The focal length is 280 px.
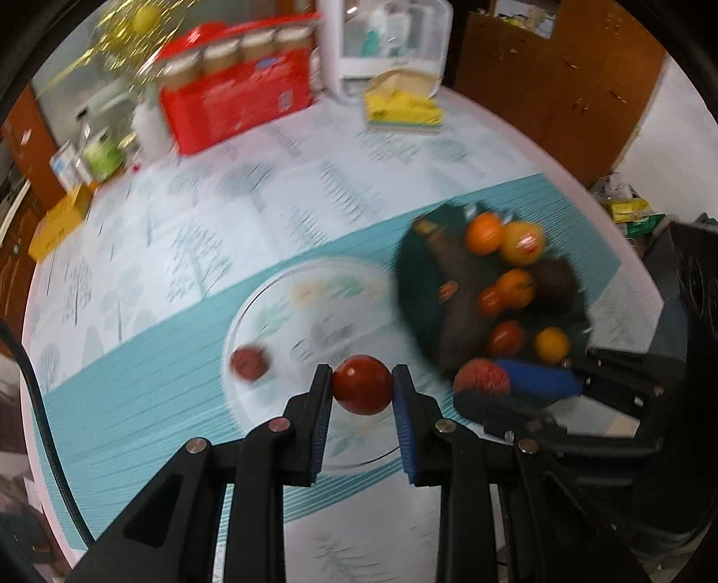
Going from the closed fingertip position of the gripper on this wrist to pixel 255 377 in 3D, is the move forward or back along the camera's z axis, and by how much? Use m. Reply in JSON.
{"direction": "forward", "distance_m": 0.075}

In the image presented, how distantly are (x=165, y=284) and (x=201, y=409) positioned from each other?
152 millimetres

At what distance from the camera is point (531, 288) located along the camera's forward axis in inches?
8.97

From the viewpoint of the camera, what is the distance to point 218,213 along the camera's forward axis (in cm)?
30.9

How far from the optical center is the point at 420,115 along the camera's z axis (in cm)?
37.7

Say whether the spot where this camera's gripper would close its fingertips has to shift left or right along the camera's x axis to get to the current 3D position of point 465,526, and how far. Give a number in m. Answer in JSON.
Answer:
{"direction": "right", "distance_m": 0.024}

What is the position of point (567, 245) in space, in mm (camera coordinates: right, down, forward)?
(308, -85, 312)

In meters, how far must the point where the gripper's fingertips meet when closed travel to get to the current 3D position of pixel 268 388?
0.12

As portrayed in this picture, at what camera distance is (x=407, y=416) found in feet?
0.28

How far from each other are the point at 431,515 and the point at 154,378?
283 millimetres

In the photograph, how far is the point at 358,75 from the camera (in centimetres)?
38.7

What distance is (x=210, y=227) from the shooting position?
0.30 m

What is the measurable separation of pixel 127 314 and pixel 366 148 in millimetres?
403

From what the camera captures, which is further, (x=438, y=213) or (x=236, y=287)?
(x=438, y=213)

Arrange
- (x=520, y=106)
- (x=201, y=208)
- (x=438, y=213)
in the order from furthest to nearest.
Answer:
(x=520, y=106) > (x=201, y=208) > (x=438, y=213)

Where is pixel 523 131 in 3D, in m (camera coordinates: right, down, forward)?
(1.128, -1.172, 1.350)

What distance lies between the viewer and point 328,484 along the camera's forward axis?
0.608ft

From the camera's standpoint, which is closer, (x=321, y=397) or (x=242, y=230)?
(x=321, y=397)

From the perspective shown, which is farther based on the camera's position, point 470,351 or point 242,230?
point 242,230

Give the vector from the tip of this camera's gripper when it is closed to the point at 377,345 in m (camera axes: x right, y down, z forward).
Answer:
(0.018, 0.001, 0.110)

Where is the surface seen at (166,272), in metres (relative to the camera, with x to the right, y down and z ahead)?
(-0.225, -0.037, 0.267)

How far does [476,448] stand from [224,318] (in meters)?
0.24

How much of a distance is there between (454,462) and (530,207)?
0.41m

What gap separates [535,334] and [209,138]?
560 mm

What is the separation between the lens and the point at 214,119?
0.34m

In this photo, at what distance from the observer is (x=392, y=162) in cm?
36.3

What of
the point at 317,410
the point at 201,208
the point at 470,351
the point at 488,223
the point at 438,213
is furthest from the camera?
the point at 201,208
